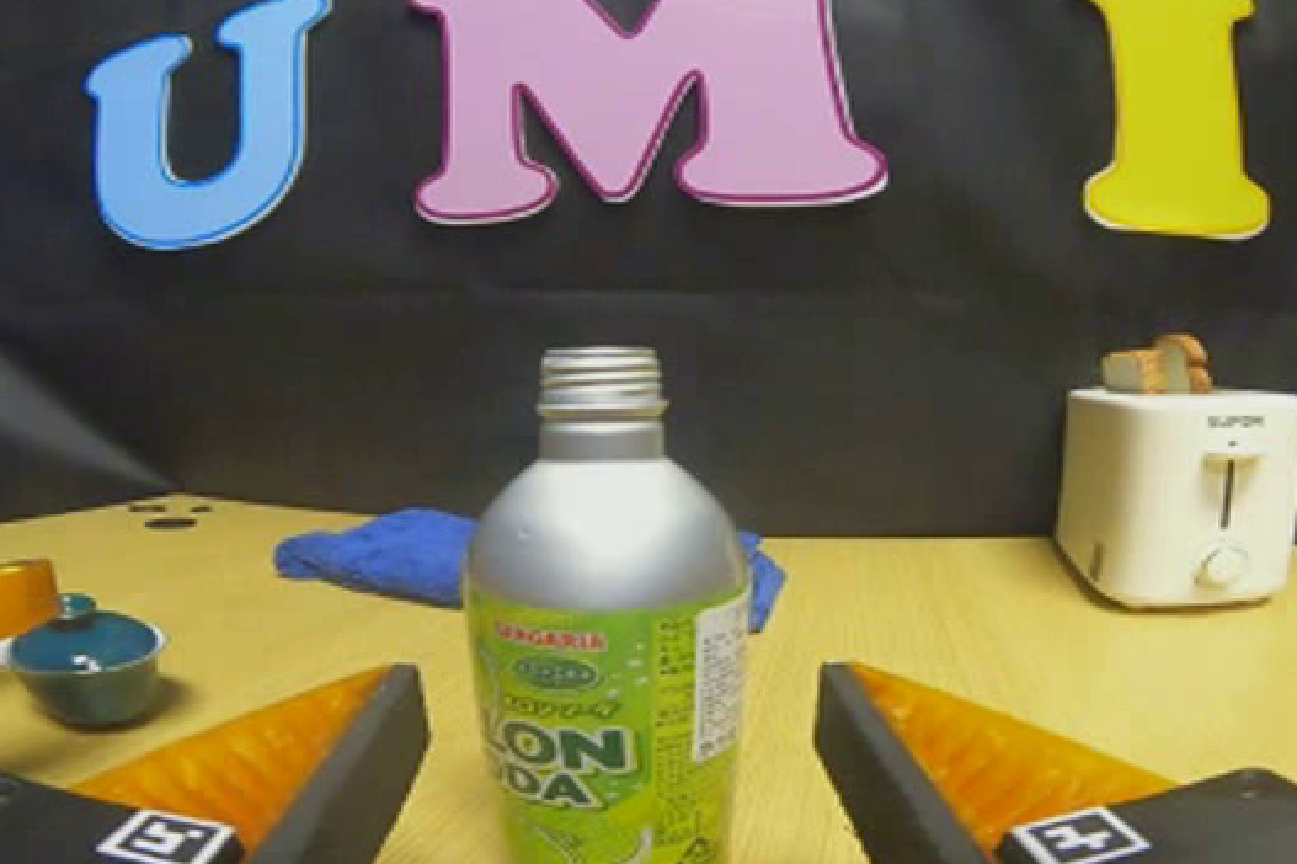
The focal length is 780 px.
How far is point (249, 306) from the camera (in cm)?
63.6
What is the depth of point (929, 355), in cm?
52.4
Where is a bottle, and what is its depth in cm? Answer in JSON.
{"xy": [601, 557], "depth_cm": 15.8}
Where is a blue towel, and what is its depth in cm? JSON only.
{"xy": [392, 557], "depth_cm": 47.0}
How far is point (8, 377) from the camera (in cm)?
70.7
